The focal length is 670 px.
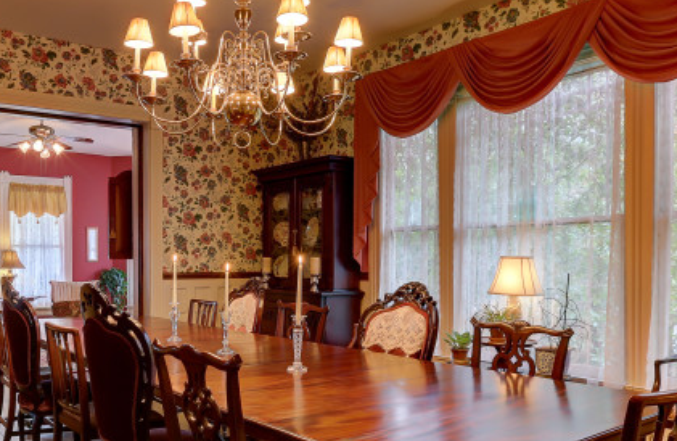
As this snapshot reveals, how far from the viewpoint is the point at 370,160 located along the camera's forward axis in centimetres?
529

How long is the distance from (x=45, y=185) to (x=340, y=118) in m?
5.84

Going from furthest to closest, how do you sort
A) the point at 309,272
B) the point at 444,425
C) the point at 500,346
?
1. the point at 309,272
2. the point at 500,346
3. the point at 444,425

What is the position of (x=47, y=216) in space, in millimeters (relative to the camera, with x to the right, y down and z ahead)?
(-4362, -63, 9748)

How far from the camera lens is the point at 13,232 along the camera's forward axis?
9.44 meters

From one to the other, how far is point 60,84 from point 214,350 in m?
3.20

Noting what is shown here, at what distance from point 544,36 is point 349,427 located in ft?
10.2

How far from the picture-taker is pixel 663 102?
3.77 meters

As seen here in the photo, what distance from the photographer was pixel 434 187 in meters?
4.98

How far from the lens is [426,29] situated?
16.6 ft

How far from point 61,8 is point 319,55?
6.75 ft

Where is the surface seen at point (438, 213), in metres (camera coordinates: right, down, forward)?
(0.69, -0.04, 4.91)

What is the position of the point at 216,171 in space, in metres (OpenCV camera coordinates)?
(-1.12, -0.43, 6.10)

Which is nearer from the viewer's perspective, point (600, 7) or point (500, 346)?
point (500, 346)

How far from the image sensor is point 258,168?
638cm

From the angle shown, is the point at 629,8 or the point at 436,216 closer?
the point at 629,8

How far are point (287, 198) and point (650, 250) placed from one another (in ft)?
9.85

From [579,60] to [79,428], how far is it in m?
3.39

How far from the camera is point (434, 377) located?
2.46 meters

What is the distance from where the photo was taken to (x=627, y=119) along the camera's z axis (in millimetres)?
3873

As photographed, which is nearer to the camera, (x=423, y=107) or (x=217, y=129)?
(x=423, y=107)

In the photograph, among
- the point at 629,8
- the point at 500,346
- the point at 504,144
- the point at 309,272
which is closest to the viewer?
the point at 500,346

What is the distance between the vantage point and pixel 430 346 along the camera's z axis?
3.09m
